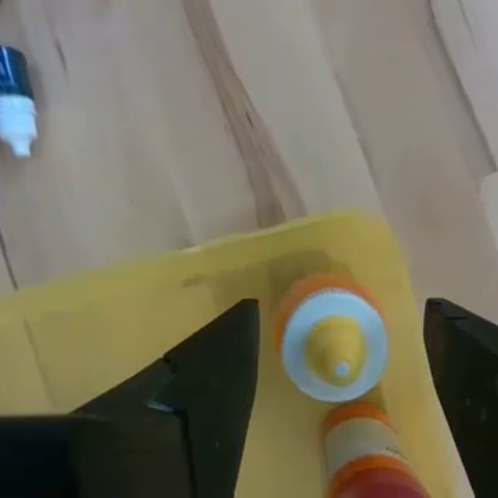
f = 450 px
how far should the hand go to the side and up or down to be in front of the yellow tray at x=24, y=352
a. right 14.3cm / up 6.4cm b. left 14.3cm / up 6.4cm c. right 14.3cm / down 6.4cm d. left 14.3cm / down 6.4cm
d
What is the fingertip distance to the orange-capped food coloring bottle at x=371, y=472?
a. 5.6cm b. 9.7cm c. 3.3cm
a
Forward distance along the approach axis, fingertips to the yellow tray?
a. 19.4cm b. 30.1cm c. 8.1cm d. 12.5cm
c
